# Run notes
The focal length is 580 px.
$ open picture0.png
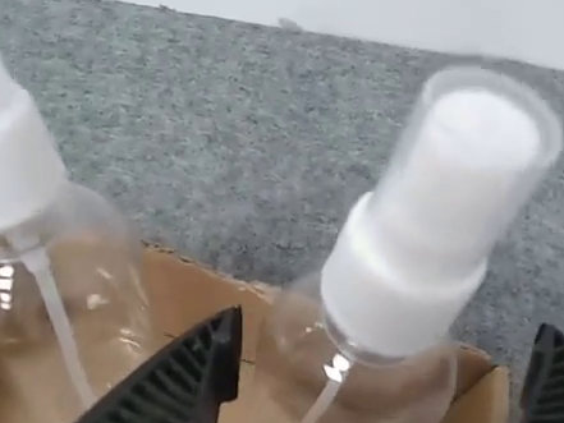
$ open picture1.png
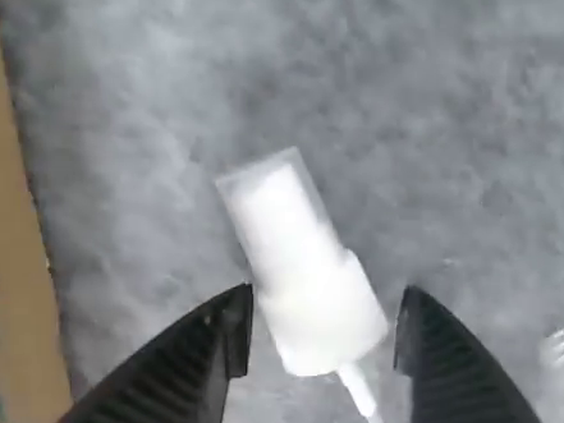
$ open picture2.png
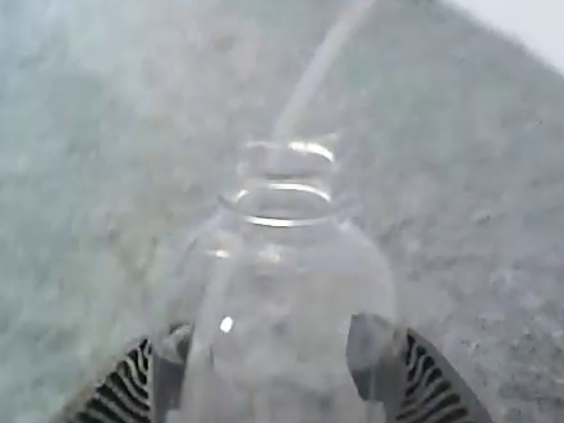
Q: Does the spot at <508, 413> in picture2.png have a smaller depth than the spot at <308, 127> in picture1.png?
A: No.
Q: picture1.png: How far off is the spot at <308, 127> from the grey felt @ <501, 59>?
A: 4.0 centimetres.
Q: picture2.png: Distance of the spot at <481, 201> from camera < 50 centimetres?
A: Yes.
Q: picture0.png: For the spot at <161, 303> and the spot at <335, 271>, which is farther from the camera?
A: The spot at <161, 303>.
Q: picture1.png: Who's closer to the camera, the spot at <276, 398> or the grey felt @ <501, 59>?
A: The grey felt @ <501, 59>.
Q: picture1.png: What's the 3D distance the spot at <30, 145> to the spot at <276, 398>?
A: 8.1 centimetres.
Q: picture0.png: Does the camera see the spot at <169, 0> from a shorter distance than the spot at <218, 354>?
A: No.
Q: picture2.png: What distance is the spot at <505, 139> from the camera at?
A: 34.0 centimetres.
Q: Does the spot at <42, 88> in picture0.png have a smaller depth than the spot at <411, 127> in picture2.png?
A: Yes.
